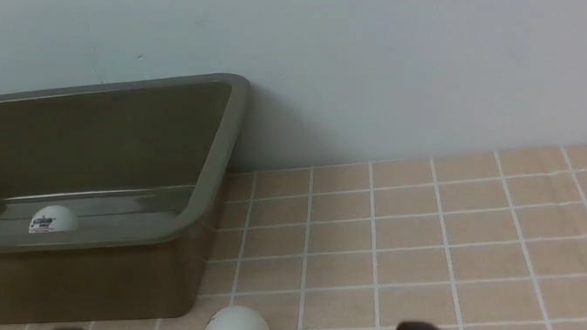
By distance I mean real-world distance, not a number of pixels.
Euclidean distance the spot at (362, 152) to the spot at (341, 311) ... 19 centimeters
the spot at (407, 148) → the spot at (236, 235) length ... 17 centimeters
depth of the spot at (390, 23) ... 60 centimeters
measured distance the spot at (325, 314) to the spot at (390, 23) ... 23 centimeters
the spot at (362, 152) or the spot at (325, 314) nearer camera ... the spot at (325, 314)
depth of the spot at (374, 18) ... 60 centimeters
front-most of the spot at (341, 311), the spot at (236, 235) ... the spot at (341, 311)
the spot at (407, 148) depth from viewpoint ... 66 centimeters
